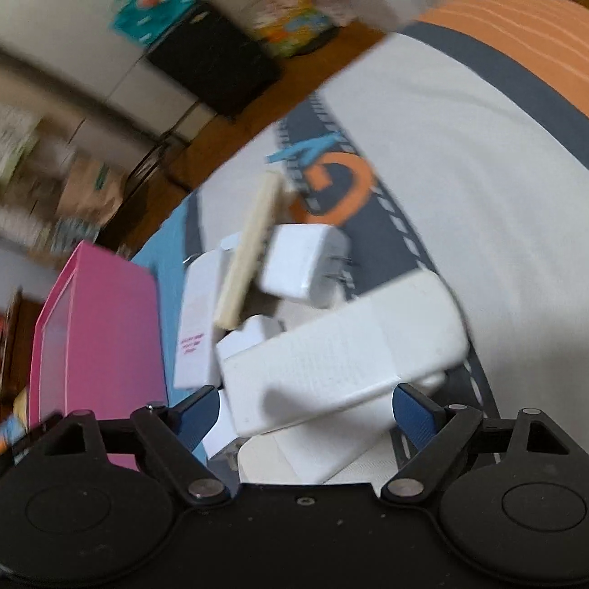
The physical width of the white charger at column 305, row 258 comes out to 0.053 meters.
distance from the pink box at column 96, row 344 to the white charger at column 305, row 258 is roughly 0.204 meters
